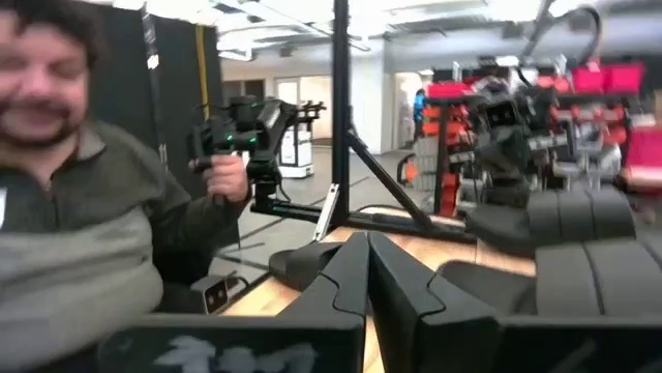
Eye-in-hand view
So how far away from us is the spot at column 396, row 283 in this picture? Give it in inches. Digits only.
2.8

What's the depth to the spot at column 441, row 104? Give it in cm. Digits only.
269.6

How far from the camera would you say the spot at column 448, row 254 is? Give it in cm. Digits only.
67.2

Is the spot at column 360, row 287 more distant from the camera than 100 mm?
no

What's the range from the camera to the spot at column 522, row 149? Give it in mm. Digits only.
473

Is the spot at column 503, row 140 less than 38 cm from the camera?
no

